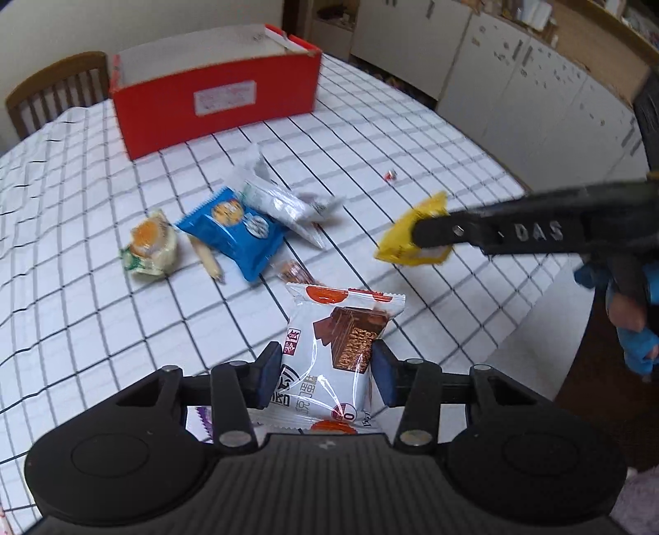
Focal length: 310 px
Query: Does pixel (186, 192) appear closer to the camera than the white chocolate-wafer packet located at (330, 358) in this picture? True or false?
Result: False.
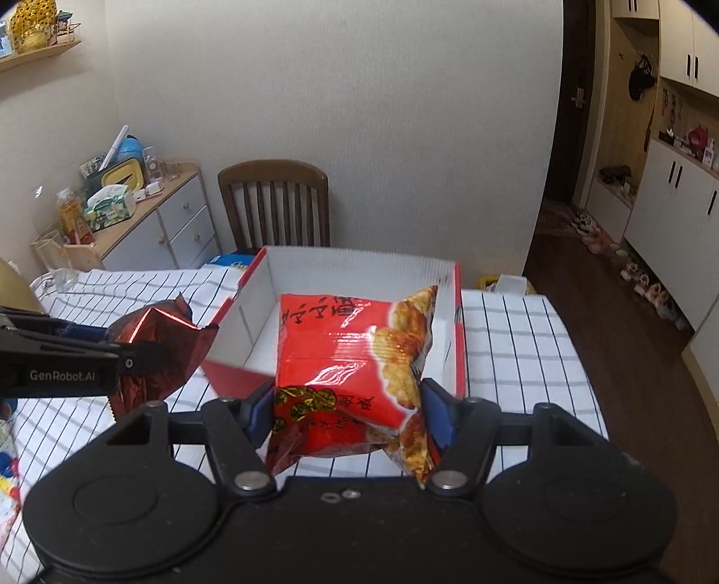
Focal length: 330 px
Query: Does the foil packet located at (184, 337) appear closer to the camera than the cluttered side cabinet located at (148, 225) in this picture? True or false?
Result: True.
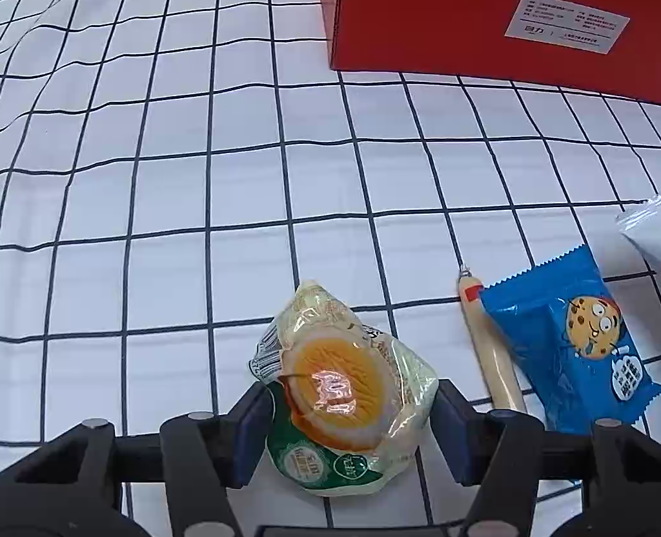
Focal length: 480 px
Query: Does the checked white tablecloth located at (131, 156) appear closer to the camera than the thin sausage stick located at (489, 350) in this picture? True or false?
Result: False.
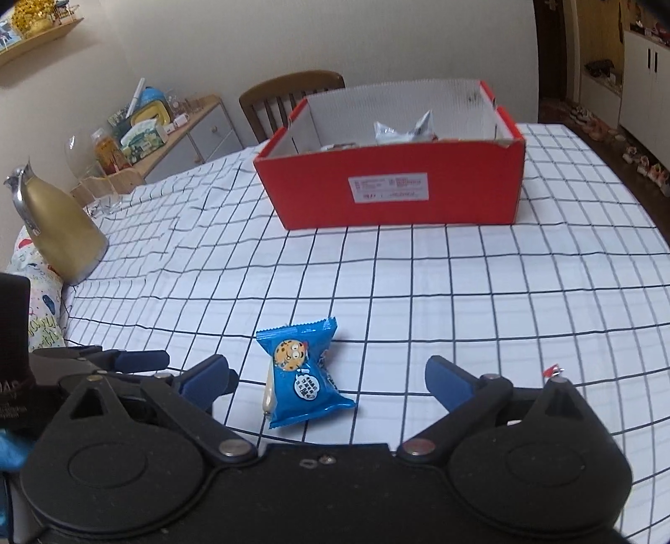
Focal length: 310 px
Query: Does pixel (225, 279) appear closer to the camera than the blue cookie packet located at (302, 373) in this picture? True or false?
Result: False.
